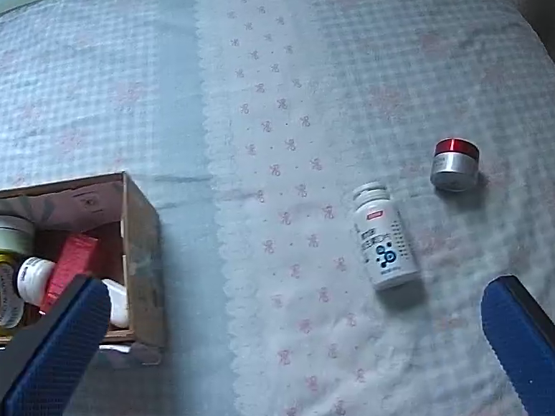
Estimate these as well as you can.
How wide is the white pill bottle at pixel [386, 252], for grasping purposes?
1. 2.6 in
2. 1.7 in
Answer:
2. 1.7 in
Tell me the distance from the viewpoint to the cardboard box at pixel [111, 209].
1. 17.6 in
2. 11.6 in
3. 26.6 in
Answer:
1. 17.6 in
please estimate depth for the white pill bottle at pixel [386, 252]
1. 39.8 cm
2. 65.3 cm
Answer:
1. 39.8 cm
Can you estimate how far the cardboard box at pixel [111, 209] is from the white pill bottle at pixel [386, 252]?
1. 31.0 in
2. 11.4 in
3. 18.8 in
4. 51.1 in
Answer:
2. 11.4 in
